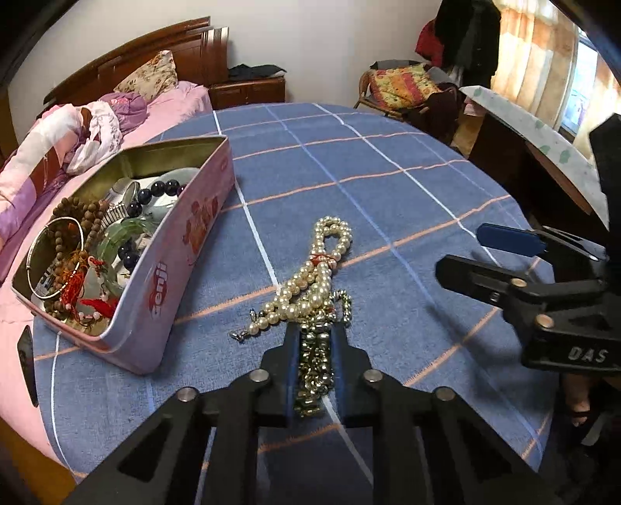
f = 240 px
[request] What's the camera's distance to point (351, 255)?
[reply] 17 centimetres.
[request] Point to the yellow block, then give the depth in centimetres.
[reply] Not in frame.
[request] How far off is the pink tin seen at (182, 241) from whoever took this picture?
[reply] 13 centimetres.
